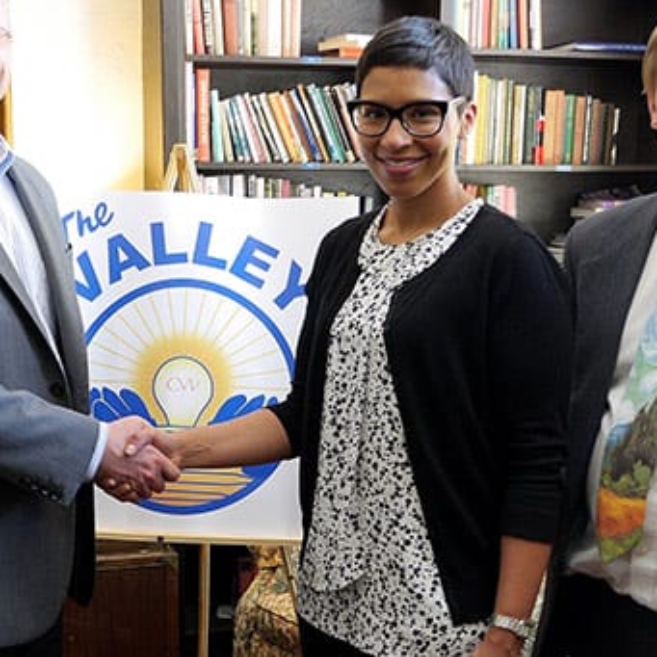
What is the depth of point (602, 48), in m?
3.484
